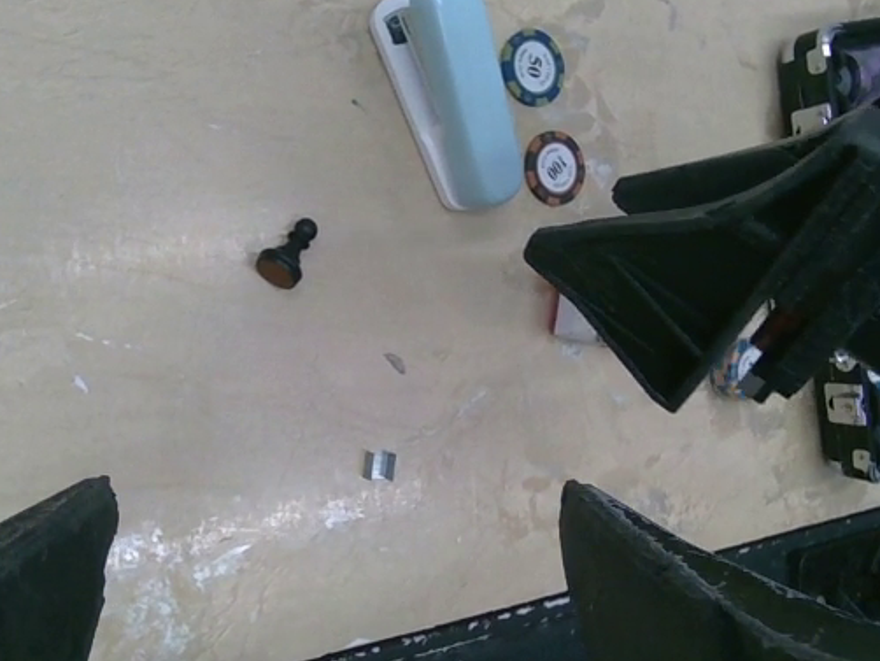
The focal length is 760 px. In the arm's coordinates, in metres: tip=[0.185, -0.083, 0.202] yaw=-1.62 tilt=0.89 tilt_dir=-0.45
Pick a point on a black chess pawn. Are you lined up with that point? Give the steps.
Black chess pawn: at (281, 270)
Spot straight below the gripper: (157, 405)
Offset right in the image ≈ 0.050 m
Offset up in the image ≈ 0.059 m
Image right, in the arm's axes = (cos(yaw), sin(yaw)) = (cos(-1.62), sin(-1.62)) = (-0.049, -0.999)
Image up, in the arm's axes = (-sin(yaw), cos(yaw)) = (0.999, -0.049)
Move = offset right × image right + offset up × image up = 0.050 × (-0.049, -0.999) + 0.059 × (0.999, -0.049) = (0.056, -0.053) m
New position = tip + move = (0.185, -0.083) + (0.056, -0.053) = (0.241, -0.136) m
Distance to move = √(0.056² + (-0.053)²) = 0.077 m
Lined up (within 0.02 m)? 0.077 ≥ 0.02, so no
